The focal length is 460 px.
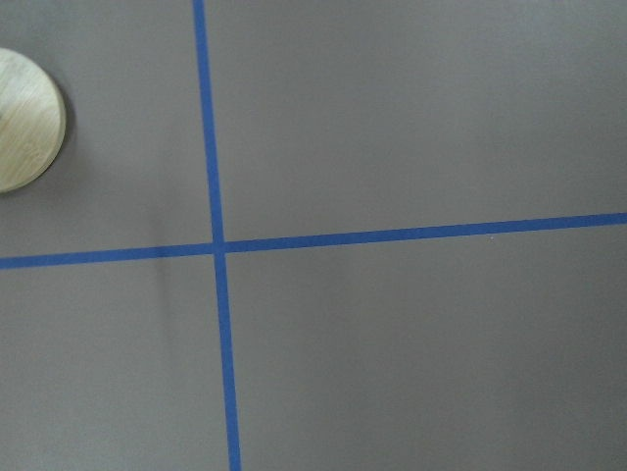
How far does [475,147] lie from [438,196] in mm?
55

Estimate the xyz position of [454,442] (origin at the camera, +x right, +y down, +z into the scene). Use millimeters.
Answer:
(123, 179, 400)

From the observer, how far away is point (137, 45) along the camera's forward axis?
0.40 metres

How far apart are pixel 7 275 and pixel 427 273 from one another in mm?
369

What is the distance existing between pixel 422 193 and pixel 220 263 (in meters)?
0.19

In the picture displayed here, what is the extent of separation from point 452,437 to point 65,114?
1.454ft

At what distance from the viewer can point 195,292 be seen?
0.40 m

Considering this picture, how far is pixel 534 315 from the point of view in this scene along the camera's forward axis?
1.323ft

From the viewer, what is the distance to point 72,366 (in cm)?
39.6

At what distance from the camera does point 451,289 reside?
0.40 meters

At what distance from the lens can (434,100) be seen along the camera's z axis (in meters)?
0.41

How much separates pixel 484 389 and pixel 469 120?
0.24m

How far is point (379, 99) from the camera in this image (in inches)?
15.94

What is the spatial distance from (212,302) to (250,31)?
0.24 metres

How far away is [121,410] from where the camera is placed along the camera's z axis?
39.6 centimetres

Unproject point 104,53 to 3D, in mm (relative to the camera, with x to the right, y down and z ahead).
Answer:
(-186, -163, 402)

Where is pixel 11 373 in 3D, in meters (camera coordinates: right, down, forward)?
(-0.264, 0.118, 0.396)

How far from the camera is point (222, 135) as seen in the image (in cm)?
40.2
